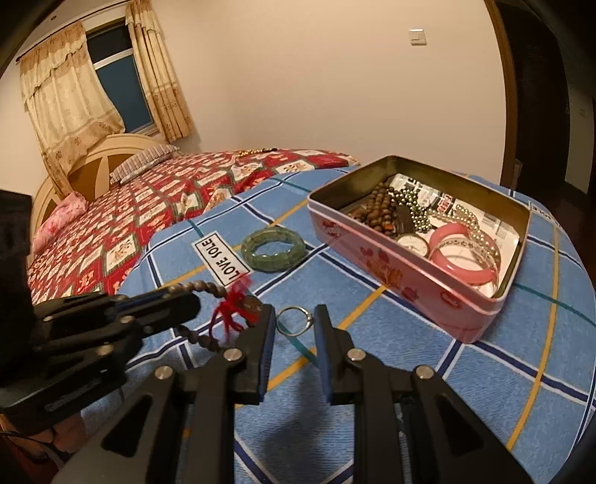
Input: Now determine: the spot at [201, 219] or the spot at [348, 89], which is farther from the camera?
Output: The spot at [348, 89]
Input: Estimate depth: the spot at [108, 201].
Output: 39.5 inches
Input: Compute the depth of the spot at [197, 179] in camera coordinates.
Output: 21.7 inches
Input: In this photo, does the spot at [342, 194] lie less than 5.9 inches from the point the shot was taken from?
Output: No
